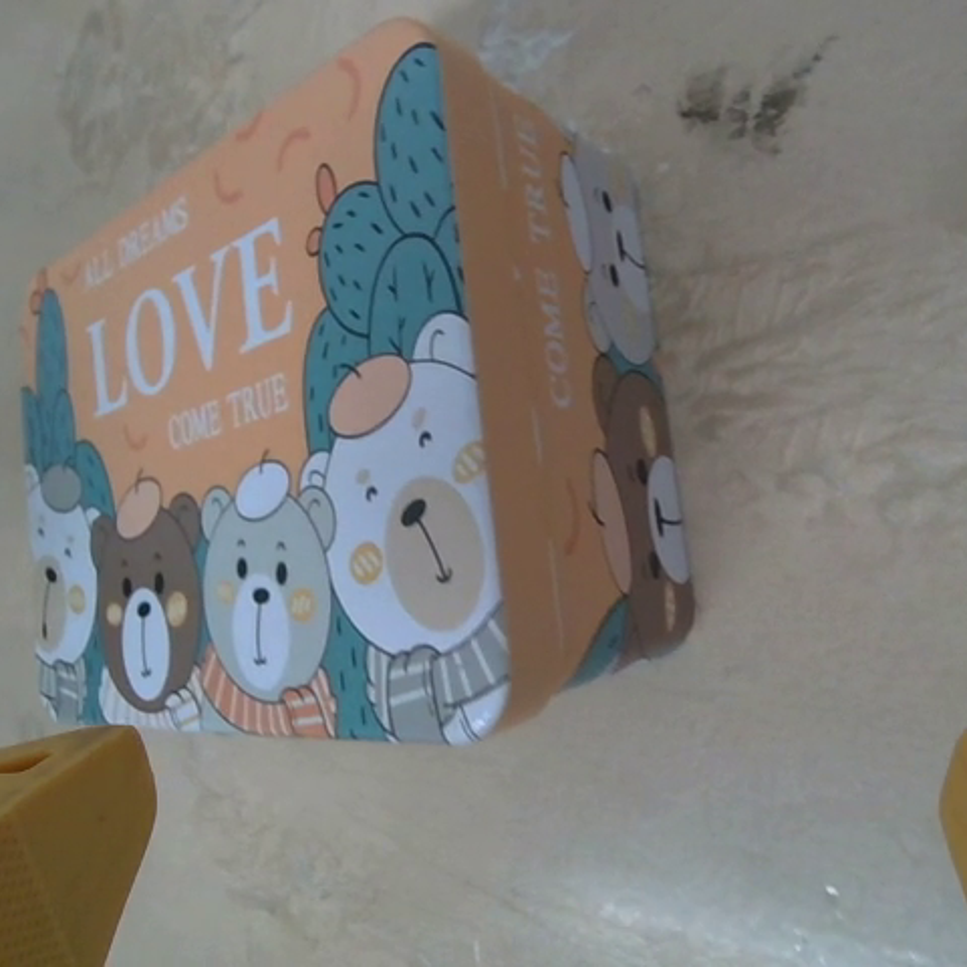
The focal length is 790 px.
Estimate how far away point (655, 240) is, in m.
0.188
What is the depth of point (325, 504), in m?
0.147
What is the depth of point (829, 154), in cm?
16.4
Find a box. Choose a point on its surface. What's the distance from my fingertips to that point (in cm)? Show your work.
Where the fingertips would meet: pixel (555, 780), depth ≈ 9.4 cm
Box: pixel (303, 383), depth ≈ 15.1 cm
Ahead = object depth − fingertip depth = 15.1 − 9.4 = 5.7 cm
Right of the fingertips ≈ -4.8 cm
Down from the fingertips ≈ -5.4 cm
Total distance = √(ahead² + right² + down²) = √(5.7² + (-4.8)² + (-5.4)²) = 9.2 cm
